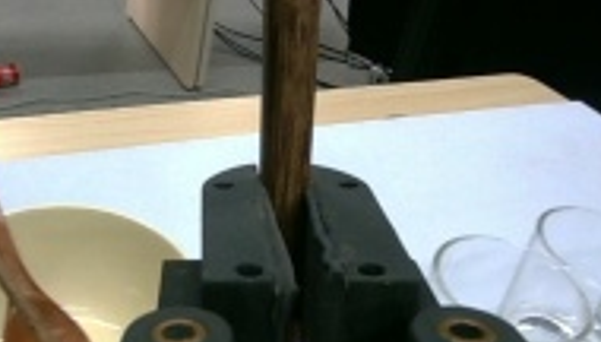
> Work out whether the surface at (472,150) or the surface at (124,147) is the more distant one.
The surface at (472,150)
> The surface at (377,169) or the surface at (422,64), which one's closer?
The surface at (377,169)
> How far is the surface at (377,169) from the surface at (472,150)?
11cm
